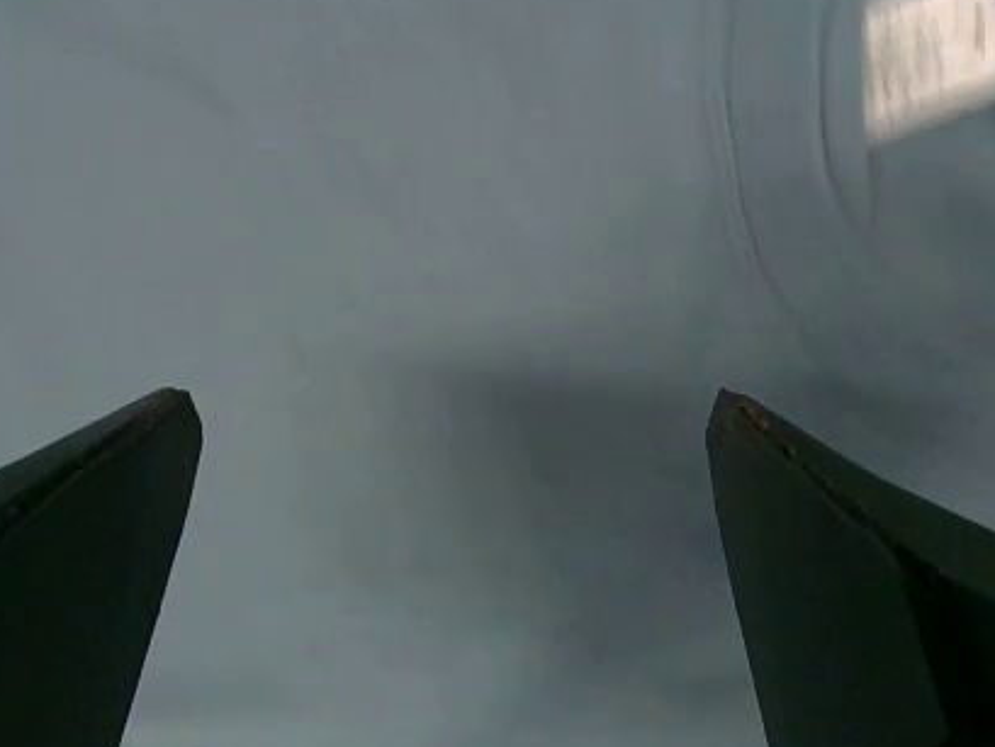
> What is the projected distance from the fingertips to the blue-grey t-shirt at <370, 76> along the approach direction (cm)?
10.4 centimeters
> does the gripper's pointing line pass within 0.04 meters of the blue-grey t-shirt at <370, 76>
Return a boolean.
true
